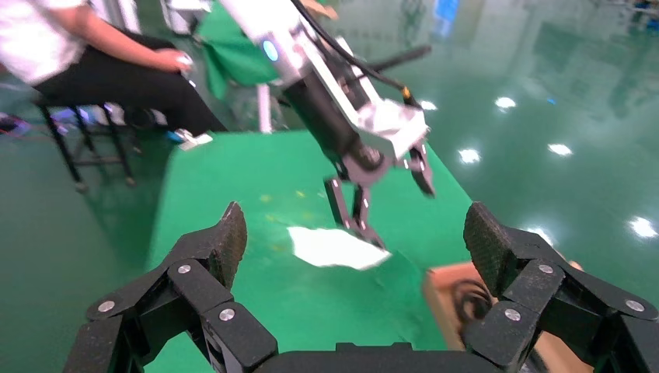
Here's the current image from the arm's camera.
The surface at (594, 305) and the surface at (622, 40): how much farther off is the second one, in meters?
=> 4.019 m.
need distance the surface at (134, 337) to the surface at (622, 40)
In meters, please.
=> 5.713 m.
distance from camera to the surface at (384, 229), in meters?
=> 0.584 m.
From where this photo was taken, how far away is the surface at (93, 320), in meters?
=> 0.082 m.
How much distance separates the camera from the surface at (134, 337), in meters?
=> 0.087 m.
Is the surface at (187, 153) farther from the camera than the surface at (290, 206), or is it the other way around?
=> The surface at (187, 153).
